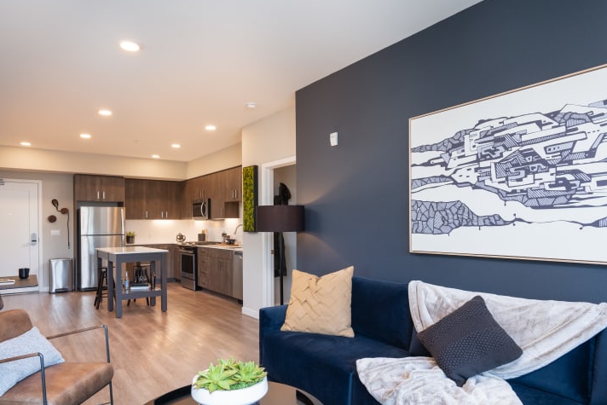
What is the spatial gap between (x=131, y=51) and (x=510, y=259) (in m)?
3.20

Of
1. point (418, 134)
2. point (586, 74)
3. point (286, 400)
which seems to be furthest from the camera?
point (418, 134)

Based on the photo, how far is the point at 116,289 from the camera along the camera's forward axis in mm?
5232

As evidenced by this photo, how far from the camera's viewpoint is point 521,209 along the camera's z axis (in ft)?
8.11

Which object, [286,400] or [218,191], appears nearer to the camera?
[286,400]

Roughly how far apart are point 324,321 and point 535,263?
139 cm

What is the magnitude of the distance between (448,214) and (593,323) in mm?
1109

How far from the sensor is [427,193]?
118 inches

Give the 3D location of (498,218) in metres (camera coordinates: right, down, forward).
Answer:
(1.22, 0.11, 2.58)

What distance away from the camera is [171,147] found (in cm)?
722

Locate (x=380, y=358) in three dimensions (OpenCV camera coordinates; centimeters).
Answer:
(44, 90, 228)

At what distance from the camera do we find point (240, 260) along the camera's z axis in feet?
20.3

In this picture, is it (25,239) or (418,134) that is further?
(25,239)

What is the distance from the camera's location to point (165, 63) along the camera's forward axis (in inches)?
140

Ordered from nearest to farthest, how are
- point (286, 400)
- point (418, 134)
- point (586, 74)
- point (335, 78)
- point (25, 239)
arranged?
point (286, 400), point (586, 74), point (418, 134), point (335, 78), point (25, 239)

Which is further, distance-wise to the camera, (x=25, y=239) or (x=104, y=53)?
(x=25, y=239)

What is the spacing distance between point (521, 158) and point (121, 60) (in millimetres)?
3169

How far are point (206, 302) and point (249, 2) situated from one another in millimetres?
4881

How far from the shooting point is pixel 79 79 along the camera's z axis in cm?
387

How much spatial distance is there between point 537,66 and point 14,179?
828 cm

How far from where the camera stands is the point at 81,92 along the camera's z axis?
421 centimetres

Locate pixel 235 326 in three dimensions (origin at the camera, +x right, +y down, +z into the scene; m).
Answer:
(-0.83, 1.53, 4.81)

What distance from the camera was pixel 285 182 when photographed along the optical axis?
6.57 metres
